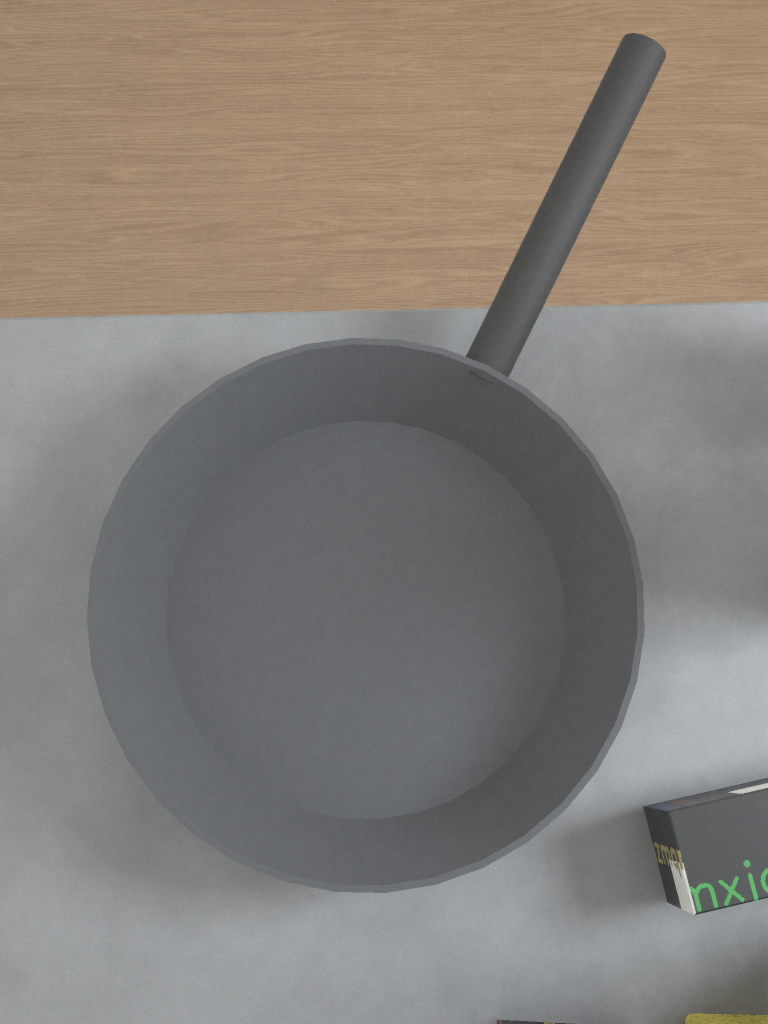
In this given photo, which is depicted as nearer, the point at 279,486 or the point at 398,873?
the point at 398,873

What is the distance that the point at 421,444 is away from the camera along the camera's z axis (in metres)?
0.549

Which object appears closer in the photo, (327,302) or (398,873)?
(398,873)

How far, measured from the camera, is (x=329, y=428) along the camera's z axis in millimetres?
550

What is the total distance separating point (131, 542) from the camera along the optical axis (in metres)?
0.508

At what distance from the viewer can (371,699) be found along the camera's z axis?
0.524 metres

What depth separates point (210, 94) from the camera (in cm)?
163.3

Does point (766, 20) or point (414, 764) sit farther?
point (766, 20)

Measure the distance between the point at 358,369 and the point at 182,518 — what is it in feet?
0.352

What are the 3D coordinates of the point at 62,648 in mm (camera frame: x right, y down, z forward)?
(-149, 63, 529)

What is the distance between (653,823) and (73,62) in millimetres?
1485

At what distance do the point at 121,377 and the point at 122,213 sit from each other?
3.668 feet

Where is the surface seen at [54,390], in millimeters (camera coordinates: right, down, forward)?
(-160, -59, 554)

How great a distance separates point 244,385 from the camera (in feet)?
1.693

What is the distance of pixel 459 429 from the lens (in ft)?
1.784

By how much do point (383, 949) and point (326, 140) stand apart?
1.332 m

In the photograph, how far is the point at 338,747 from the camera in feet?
1.703
